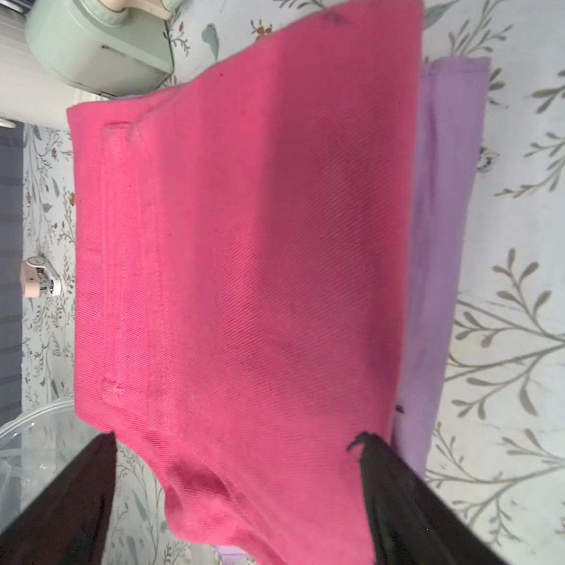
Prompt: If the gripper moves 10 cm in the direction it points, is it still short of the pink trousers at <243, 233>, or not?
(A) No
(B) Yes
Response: A

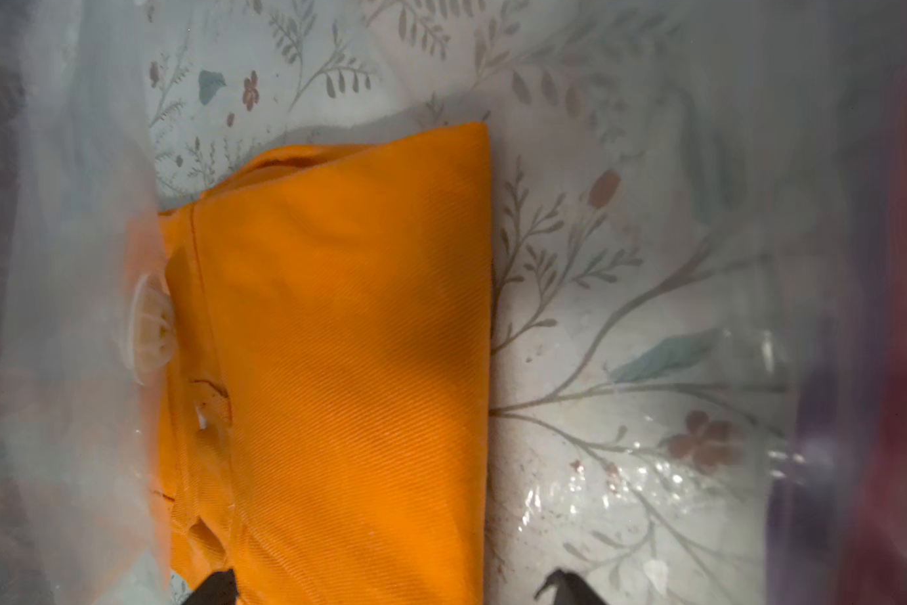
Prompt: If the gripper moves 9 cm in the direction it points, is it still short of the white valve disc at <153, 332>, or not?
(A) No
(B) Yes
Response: B

